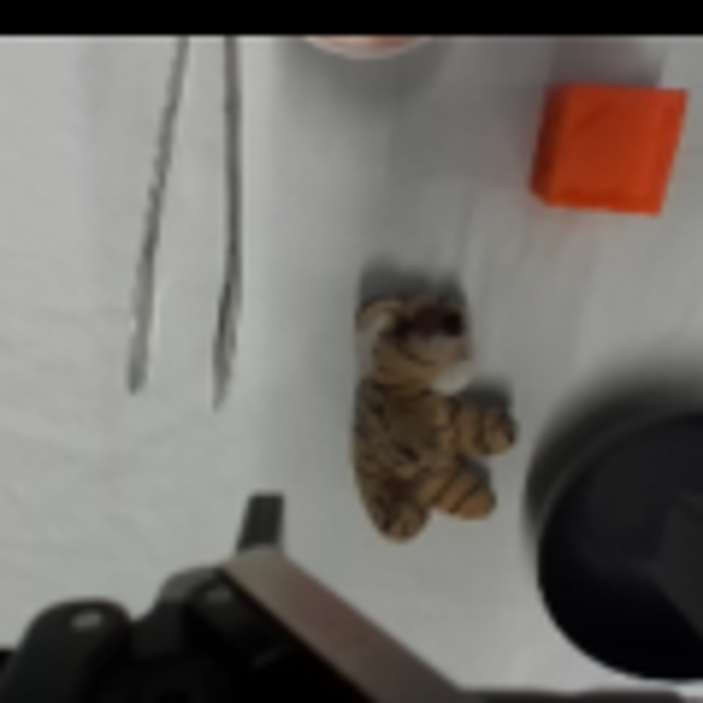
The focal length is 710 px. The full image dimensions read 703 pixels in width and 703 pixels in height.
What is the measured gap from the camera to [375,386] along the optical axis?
40.3 cm

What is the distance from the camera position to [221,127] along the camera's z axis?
39.5 centimetres

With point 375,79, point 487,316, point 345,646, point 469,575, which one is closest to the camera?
point 345,646

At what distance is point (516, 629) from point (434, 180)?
29.7cm

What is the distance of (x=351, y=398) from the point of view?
43.3 centimetres

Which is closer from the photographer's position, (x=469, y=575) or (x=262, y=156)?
(x=262, y=156)

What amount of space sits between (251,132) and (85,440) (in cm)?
21.5

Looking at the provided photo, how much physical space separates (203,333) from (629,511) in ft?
0.919

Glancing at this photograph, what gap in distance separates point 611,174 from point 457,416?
0.146m

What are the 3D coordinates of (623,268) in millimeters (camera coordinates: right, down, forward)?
(150, -45, 405)

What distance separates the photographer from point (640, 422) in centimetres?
38.4

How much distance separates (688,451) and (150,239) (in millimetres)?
337

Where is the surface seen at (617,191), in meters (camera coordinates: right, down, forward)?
(0.125, -0.074, 0.348)

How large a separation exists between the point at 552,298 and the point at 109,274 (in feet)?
0.836

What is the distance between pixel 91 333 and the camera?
1.408 ft

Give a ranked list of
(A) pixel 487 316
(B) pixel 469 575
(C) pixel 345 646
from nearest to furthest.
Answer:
(C) pixel 345 646 < (A) pixel 487 316 < (B) pixel 469 575

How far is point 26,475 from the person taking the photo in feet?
1.501

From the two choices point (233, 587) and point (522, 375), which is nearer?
point (233, 587)

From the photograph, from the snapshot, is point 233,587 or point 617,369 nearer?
point 233,587

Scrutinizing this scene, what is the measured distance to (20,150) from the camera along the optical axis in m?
0.403

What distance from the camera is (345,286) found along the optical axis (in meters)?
0.414

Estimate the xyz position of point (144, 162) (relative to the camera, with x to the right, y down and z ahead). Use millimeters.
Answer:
(-114, -104, 402)

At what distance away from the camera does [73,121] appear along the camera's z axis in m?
0.397
